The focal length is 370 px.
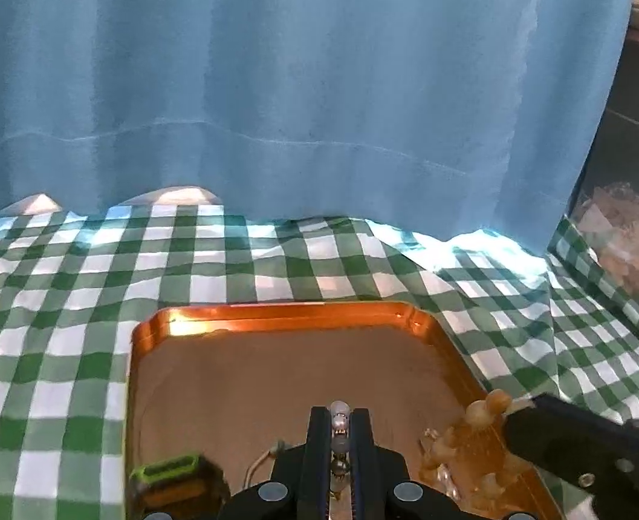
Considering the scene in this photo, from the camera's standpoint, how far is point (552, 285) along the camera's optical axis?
0.456 meters

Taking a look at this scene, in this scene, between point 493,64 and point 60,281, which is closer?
point 60,281

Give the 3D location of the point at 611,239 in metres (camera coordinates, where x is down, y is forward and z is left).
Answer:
(-0.053, 0.446, -0.448)

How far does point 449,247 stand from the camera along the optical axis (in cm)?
48.1

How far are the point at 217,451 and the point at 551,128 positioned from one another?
0.512m

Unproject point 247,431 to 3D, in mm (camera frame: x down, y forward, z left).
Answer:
(106, 212, 46)

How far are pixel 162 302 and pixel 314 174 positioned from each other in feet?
0.664

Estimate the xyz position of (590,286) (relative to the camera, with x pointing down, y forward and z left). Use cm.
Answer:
(2.3, 45.5, -41.0)

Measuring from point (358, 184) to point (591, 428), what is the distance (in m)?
0.349

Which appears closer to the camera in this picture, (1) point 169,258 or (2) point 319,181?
(1) point 169,258

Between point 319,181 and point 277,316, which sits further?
point 319,181

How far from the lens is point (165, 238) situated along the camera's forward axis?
0.385m

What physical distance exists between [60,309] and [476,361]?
14.65 inches

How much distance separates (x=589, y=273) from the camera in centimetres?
45.9

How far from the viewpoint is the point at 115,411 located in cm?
19.7

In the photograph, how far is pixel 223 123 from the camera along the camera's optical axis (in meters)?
0.378

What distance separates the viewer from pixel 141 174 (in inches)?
15.63

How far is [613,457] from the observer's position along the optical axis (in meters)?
0.075

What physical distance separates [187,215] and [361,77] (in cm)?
25.7

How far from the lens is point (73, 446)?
0.549ft

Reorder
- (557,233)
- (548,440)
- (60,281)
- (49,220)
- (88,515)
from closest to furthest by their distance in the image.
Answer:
(548,440) → (88,515) → (60,281) → (49,220) → (557,233)

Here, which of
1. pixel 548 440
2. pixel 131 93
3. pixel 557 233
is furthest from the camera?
pixel 557 233

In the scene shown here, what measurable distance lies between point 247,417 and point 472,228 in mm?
366
